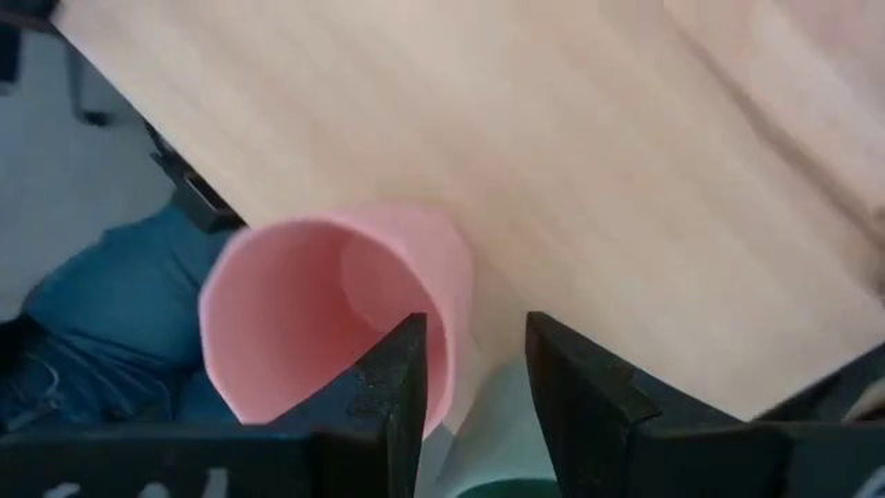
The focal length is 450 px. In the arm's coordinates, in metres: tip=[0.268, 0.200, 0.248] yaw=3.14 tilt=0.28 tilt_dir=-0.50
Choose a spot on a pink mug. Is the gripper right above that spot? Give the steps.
Pink mug: pixel (325, 318)
Spot straight below the gripper: (521, 242)
Gap right in the picture ≈ -0.086 m
Gap up in the picture ≈ -0.034 m
Picture right, in the arm's axes = (cos(yaw), sin(yaw)) = (cos(3.14), sin(3.14)) = (-1.000, 0.002)
Picture up, in the arm's axes = (-sin(yaw), cos(yaw)) = (-0.002, -1.000)
Move = gap right × picture right + gap up × picture up = -0.086 × (-1.000, 0.002) + (-0.034) × (-0.002, -1.000) = (0.086, 0.034) m
New position = tip + move = (0.268, 0.200) + (0.086, 0.034) = (0.354, 0.234) m
Length of the move = √(0.086² + 0.034²) = 0.092 m
Lined up (within 0.02 m)? 0.092 ≥ 0.02, so no
